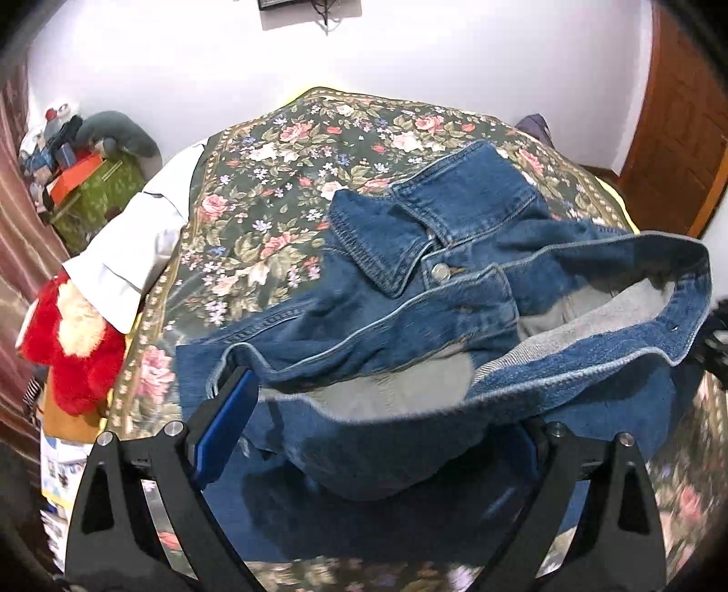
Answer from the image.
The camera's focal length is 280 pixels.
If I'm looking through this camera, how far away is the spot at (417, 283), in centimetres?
22.5 cm
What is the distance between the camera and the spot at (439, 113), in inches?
19.2 in
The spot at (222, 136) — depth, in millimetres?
499 mm
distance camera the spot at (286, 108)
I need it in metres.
0.482 m
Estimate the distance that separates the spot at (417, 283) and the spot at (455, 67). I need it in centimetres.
134.5 cm
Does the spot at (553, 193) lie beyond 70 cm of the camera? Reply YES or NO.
NO
